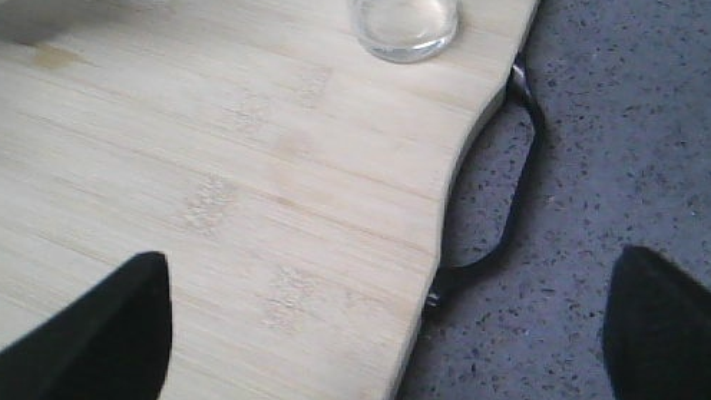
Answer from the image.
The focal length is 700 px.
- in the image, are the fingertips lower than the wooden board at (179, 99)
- yes
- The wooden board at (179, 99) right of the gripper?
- no
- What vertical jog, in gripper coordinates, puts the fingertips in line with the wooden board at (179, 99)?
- 2.2 centimeters down
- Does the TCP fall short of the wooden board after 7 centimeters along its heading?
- yes
